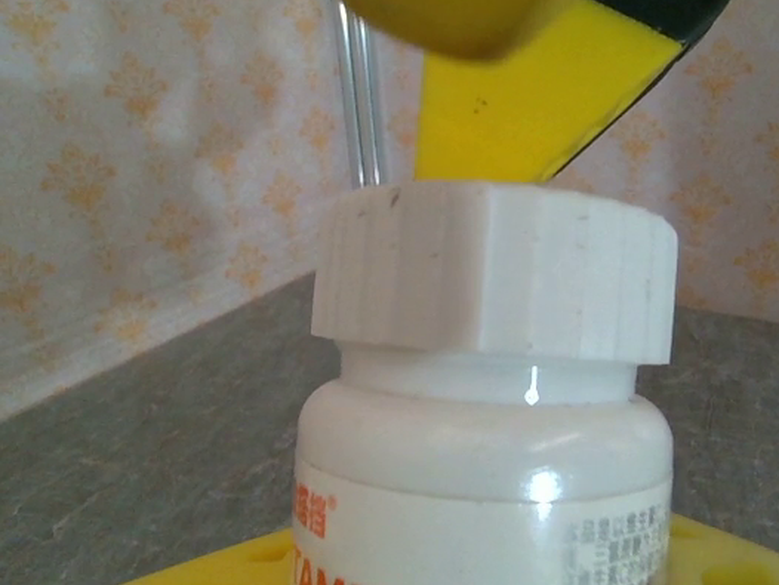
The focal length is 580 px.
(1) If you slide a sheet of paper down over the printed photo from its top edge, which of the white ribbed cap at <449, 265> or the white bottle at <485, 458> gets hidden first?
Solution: the white ribbed cap
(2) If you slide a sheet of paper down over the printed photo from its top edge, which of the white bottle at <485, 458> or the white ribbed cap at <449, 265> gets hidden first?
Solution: the white ribbed cap
